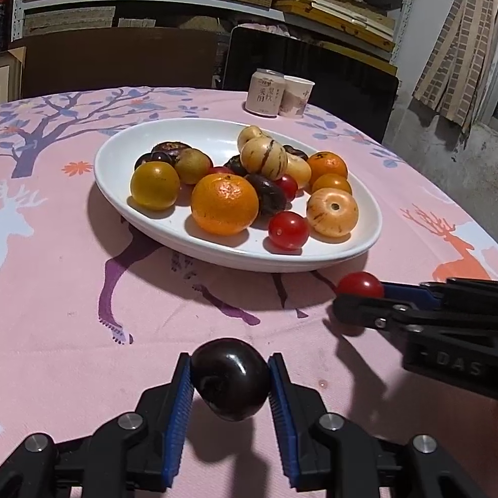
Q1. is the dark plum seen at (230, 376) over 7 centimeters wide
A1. no

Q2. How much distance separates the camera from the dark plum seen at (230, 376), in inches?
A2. 4.1 inches

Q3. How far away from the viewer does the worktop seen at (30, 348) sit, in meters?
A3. 0.141 meters

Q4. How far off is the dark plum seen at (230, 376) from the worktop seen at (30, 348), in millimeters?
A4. 113 millimeters

